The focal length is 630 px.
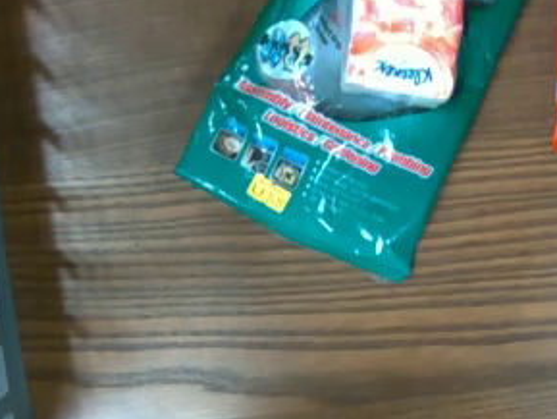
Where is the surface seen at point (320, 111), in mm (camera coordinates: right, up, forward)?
(23, 51, 336)

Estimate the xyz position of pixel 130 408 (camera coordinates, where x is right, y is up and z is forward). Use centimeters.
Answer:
(-8.7, -11.7, 36.8)

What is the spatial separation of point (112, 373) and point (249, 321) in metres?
0.086

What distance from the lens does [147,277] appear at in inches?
14.41

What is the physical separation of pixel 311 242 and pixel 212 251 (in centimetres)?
5.9

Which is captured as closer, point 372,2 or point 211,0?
point 372,2

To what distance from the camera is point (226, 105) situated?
335 mm

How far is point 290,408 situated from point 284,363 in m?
0.027

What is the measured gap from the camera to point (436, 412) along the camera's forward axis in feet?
1.163

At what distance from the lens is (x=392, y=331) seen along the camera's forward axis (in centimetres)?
35.6

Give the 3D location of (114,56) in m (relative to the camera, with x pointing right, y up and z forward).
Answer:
(-0.090, 0.084, 0.365)

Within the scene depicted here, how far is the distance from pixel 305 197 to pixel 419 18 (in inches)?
4.22

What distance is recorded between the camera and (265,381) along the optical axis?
14.25 inches

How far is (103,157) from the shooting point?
0.367m

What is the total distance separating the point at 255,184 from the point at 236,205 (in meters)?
0.015

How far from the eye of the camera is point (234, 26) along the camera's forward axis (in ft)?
1.181

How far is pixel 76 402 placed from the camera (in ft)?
1.216

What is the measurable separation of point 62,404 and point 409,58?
276 millimetres

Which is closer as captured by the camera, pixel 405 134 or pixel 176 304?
pixel 405 134

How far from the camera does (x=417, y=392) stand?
1.166 feet
